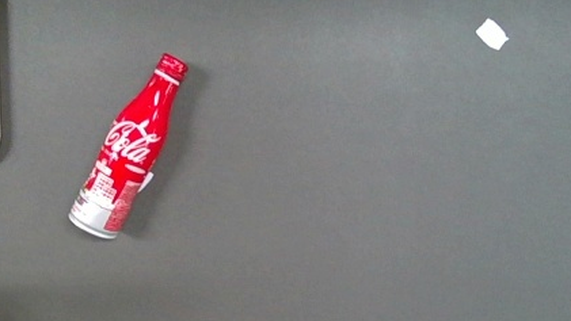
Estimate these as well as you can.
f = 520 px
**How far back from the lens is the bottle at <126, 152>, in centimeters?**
approximately 49.1 centimeters

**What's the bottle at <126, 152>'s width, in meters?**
approximately 0.052 meters

